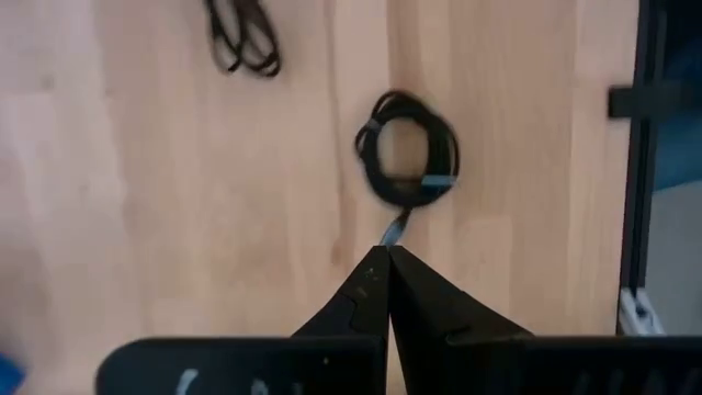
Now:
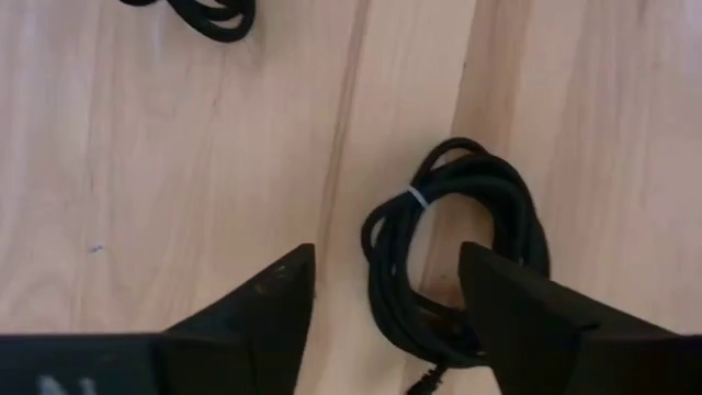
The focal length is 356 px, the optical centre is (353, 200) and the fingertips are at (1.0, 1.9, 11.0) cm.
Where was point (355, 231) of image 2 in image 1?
[352, 148]
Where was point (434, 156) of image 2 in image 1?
[381, 100]
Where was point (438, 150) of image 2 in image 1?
[382, 98]
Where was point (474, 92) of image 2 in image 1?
[397, 57]
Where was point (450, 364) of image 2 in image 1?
[414, 205]
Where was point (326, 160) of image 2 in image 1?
[330, 119]
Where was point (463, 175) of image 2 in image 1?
[393, 108]
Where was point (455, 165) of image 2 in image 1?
[388, 104]
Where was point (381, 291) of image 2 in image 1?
[372, 174]
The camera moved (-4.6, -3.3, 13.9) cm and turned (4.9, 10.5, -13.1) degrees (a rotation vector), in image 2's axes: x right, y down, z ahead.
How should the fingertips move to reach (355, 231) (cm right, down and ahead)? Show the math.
Match in image 1: (352, 148)
Lens distortion: small
With the camera's turn undone = (352, 148) rotated by (-4.9, -10.5, 13.1) degrees = (295, 172)
Shift in x = 295 − 355 = -60 px
Pixels from centre = 295 − 353 = -58 px
Depth = (focal length × move right − pixels from centre × move ahead) ÷ shift = (356 × (-4.6) − (-58) × 13.9) ÷ (-60) = (-1637.6 − (-806.2)) ÷ (-60) = -831.4 ÷ (-60) = 13.9 cm
Right of the camera = (x − centre x) × depth ÷ focal length = (355 − 353) × 13.9 ÷ 356 = 0.1 cm
Down from the camera = (y − centre y) × depth ÷ focal length = (231 − 200) × 13.9 ÷ 356 = 1.2 cm
From the fingertips = (right, down, depth) − fingertips = (0.1, 1.2, 13.9) − (1.0, 1.9, 11.0) = (-0.9, -0.7, 2.9) cm
Would closing now pinch that exact spot? no
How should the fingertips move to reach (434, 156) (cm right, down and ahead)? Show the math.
Match in image 1: (381, 100)
Lens distortion: small
With the camera's turn undone = (381, 100) rotated by (-4.9, -10.5, 13.1) degrees = (334, 134)
Shift in x = 334 − 434 = -100 px
Pixels from centre = 334 − 353 = -19 px
Depth = (focal length × move right − pixels from centre × move ahead) ÷ shift = (356 × (-4.6) − (-19) × 13.9) ÷ (-100) = (-1637.6 − (-264.1)) ÷ (-100) = -1373.5 ÷ (-100) = 13.7 cm
Right of the camera = (x − centre x) × depth ÷ focal length = (434 − 353) × 13.7 ÷ 356 = 3.1 cm
Down from the camera = (y − centre y) × depth ÷ focal length = (156 − 200) × 13.7 ÷ 356 = -1.7 cm
From the fingertips = (right, down, depth) − fingertips = (3.1, -1.7, 13.7) − (1.0, 1.9, 11.0) = (2.1, -3.6, 2.7) cm
Would closing now pinch that exact spot? no
